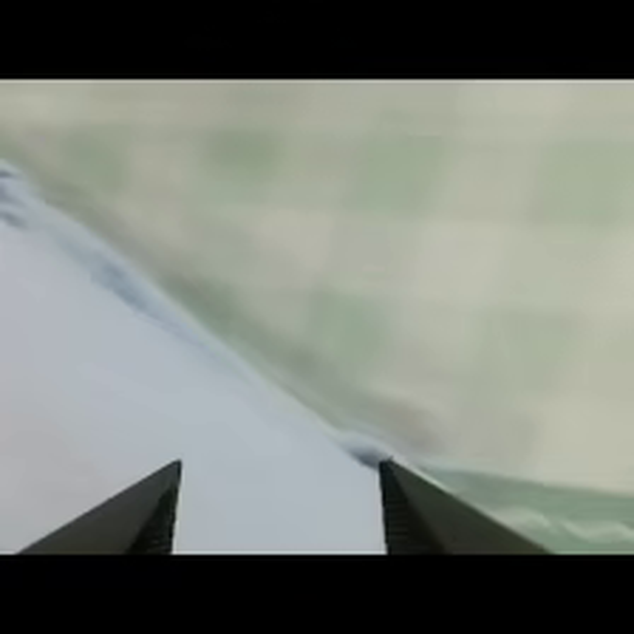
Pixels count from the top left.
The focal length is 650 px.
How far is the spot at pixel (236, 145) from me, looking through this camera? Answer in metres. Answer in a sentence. The spot at pixel (236, 145) is at a depth of 0.312 m.
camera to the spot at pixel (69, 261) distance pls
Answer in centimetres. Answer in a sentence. The distance between the lens and the spot at pixel (69, 261) is 33.6 cm.
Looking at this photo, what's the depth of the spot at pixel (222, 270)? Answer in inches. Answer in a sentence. From where the picture was taken, the spot at pixel (222, 270) is about 12.3 in away.
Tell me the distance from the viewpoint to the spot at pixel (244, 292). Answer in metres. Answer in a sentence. The depth of the spot at pixel (244, 292) is 0.310 m.
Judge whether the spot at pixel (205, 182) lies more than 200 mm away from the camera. Yes.
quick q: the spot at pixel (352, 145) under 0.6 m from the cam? Yes.
